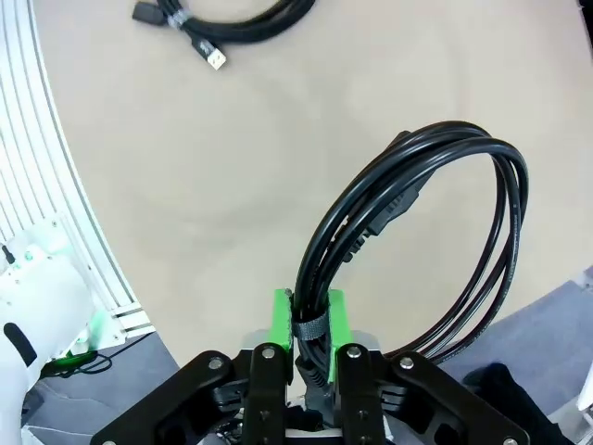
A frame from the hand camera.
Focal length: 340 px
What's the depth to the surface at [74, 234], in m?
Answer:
Roughly 0.43 meters.
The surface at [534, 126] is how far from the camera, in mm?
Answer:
Maybe 278 millimeters.
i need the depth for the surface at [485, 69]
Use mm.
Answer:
Depth: 256 millimeters.
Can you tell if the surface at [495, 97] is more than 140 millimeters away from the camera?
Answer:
yes
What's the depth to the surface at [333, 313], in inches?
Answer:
It's about 5 inches away.
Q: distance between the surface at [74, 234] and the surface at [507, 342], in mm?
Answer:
I'd say 1942 millimeters.
